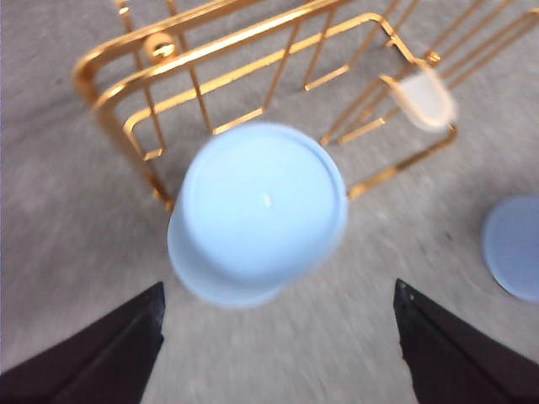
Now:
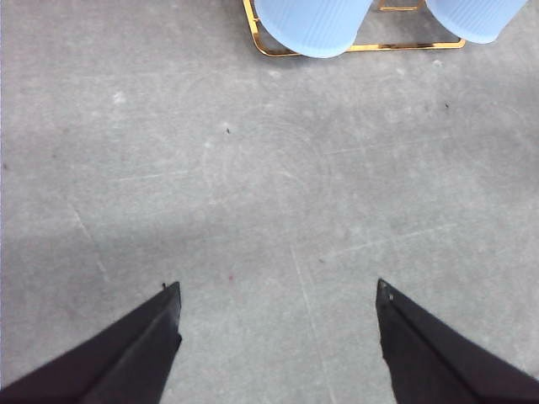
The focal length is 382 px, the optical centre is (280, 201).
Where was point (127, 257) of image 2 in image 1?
out of view
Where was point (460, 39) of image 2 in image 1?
[449, 127]
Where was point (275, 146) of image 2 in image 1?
[258, 391]
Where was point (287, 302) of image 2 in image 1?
out of view
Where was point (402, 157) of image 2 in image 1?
hidden
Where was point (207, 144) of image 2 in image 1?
out of view
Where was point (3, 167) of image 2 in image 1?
out of view
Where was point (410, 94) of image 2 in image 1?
[401, 242]
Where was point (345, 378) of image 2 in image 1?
out of view
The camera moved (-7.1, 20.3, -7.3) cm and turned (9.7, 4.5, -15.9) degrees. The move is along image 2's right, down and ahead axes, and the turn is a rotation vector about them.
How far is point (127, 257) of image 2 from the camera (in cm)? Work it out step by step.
In image 1: out of view, so can't triangulate
Depth by eye ≈ 25.0 cm
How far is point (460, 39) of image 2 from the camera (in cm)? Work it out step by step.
In image 1: (449, 127)
Lens distortion: small
Without the rotation = (449, 127) rotated by (-9.7, -4.5, 15.9) degrees = (418, 236)
Disparity in y = 236 − 39 = 197 px
Pixels from centre = 236 − 201 = 35 px
Depth = (focal length × move down − pixels from centre × move ahead) ÷ disparity = (382 × 20.3 − 35 × (-7.3)) ÷ 197 = (7754.6 − (-255.5)) ÷ 197 = 8010.1 ÷ 197 = 40.7 cm
